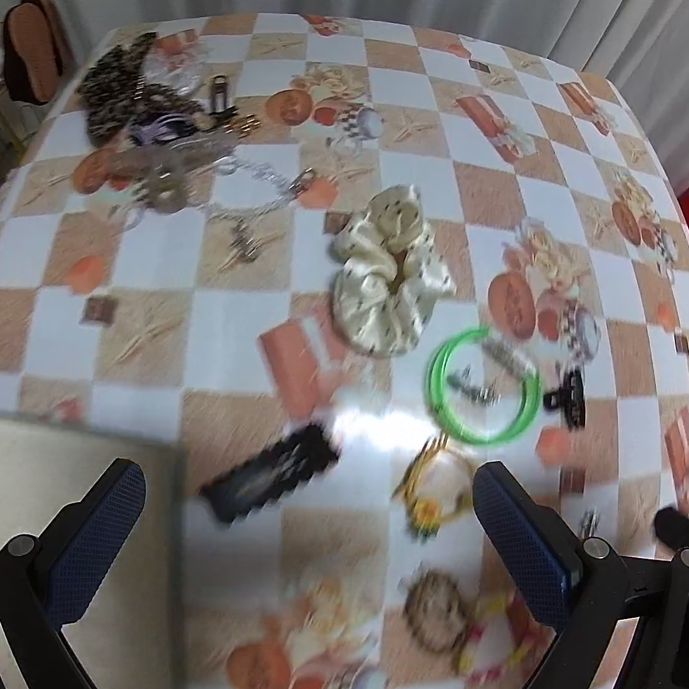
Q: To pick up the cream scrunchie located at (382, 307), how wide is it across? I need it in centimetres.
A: 6.9
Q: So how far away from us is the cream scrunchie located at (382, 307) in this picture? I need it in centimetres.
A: 23.5
